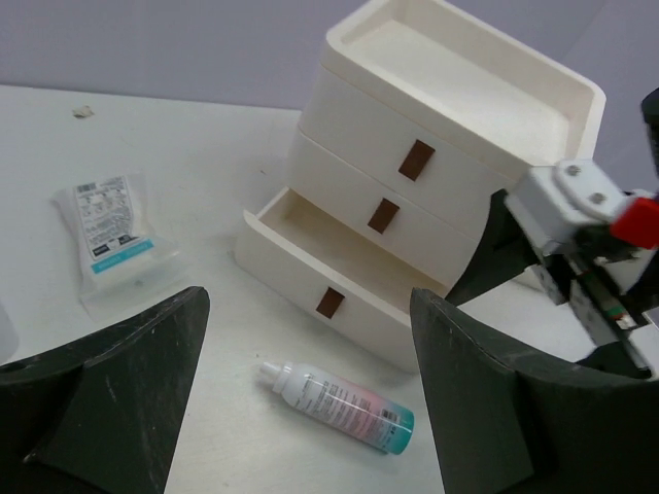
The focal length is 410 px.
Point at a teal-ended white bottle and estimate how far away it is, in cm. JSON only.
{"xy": [321, 395], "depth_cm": 37.8}
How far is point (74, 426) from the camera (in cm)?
7.3
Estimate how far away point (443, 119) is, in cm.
36.4
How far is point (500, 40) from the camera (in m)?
0.457
